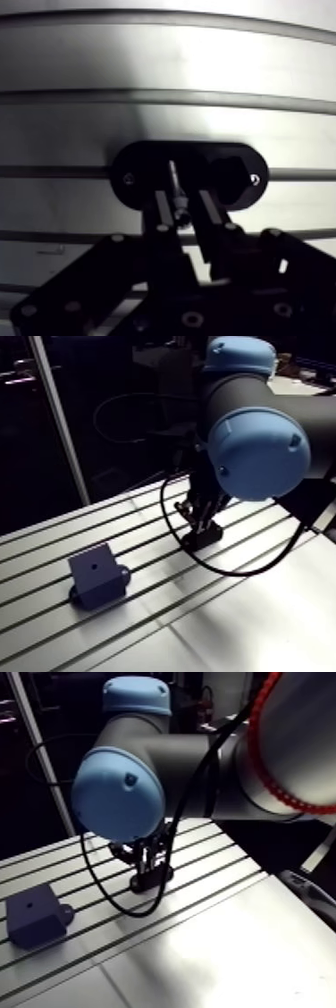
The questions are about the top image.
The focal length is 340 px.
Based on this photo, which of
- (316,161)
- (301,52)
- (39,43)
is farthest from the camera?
(316,161)

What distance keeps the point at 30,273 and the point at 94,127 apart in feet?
0.408

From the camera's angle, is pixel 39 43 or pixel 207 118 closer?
pixel 39 43

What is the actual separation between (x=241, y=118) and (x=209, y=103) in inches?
0.91

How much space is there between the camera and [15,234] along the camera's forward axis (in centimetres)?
23.2

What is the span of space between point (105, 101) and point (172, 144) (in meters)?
0.049

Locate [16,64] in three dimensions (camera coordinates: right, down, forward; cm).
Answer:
(-9.2, -6.5, 19.1)

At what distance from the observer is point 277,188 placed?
23.9cm

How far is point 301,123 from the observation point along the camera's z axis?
0.741 feet

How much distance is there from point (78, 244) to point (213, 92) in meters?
0.140

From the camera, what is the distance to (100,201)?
22.6cm

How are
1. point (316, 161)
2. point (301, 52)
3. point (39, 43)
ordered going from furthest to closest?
point (316, 161) → point (301, 52) → point (39, 43)

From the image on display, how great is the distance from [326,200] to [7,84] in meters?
0.244

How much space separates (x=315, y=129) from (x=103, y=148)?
0.485 feet

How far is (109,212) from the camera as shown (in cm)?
22.9

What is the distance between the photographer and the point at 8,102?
0.657 feet

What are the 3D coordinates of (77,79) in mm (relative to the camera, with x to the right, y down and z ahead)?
(-54, -54, 199)

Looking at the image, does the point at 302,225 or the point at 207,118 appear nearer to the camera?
the point at 207,118

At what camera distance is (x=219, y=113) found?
0.217 metres

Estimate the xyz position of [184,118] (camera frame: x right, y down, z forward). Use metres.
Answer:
(0.011, -0.031, 0.215)

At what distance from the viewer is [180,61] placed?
203 mm

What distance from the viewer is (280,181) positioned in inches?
9.37

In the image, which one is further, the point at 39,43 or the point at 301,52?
the point at 301,52
